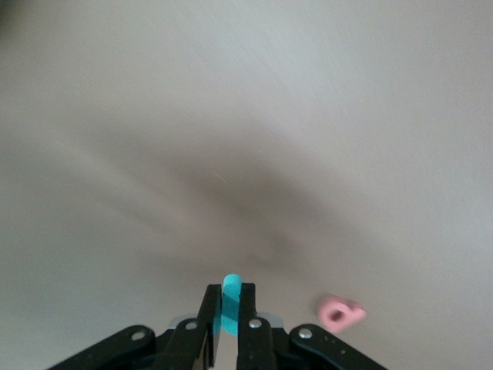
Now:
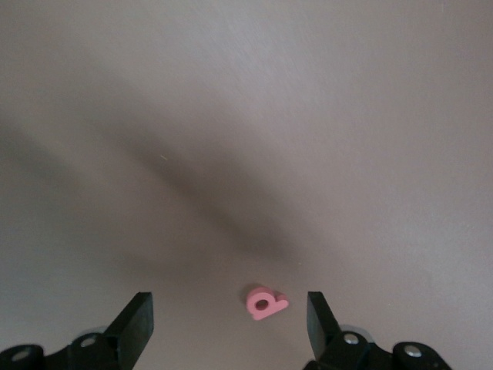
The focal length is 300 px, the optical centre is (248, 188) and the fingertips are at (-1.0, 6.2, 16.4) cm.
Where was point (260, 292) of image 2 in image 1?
[332, 303]
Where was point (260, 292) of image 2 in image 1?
[332, 303]
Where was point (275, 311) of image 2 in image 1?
[354, 321]
